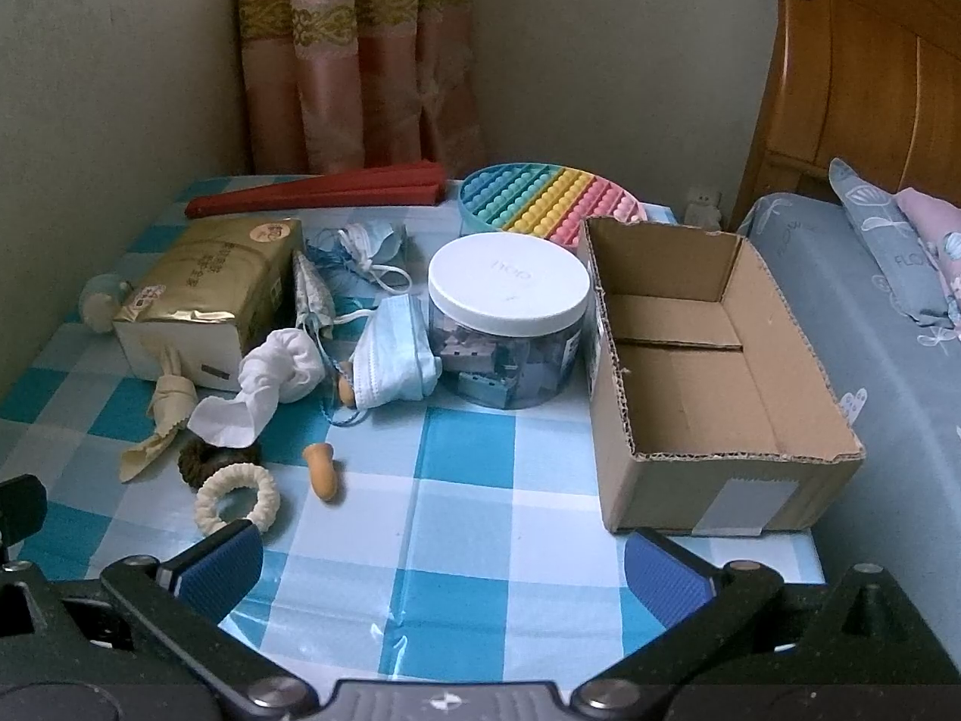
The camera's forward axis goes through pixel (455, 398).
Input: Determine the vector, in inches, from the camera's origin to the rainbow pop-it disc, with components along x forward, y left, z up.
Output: (21.7, -3.4, 8.1)
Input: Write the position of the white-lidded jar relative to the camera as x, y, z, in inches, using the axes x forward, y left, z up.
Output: (12.5, -1.4, 2.3)
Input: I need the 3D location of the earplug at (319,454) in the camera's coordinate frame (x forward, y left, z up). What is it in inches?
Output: (11.9, 2.7, -1.2)
